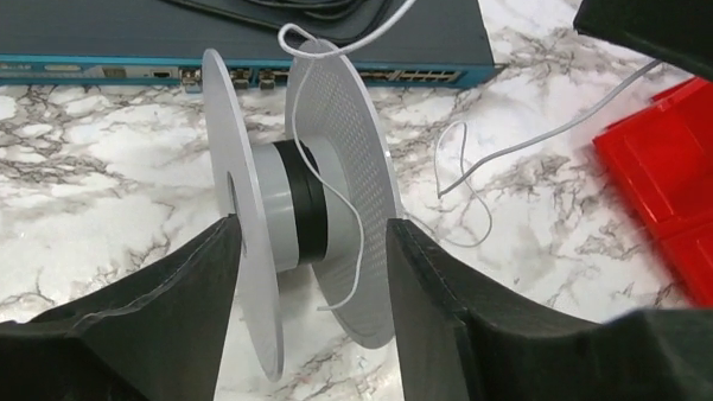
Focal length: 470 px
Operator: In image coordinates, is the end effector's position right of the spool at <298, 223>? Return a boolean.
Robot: true
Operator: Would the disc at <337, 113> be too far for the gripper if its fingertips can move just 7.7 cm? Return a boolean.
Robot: true
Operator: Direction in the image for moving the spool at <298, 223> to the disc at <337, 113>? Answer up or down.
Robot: up
